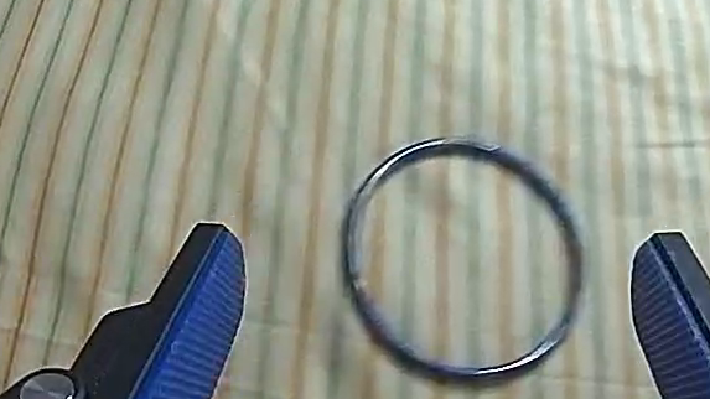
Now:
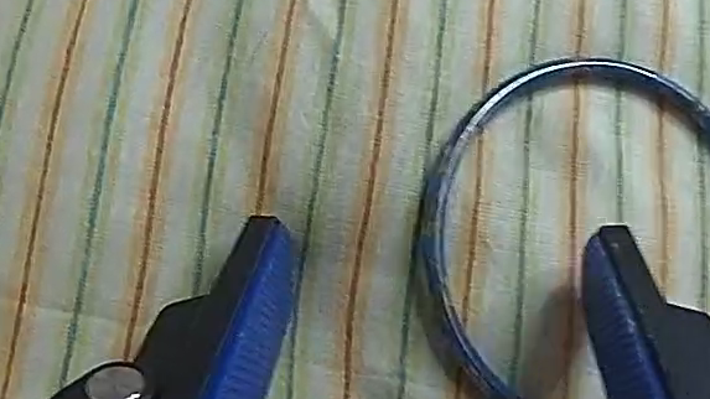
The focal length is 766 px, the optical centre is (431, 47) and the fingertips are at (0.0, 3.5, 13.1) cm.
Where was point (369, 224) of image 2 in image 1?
[314, 237]
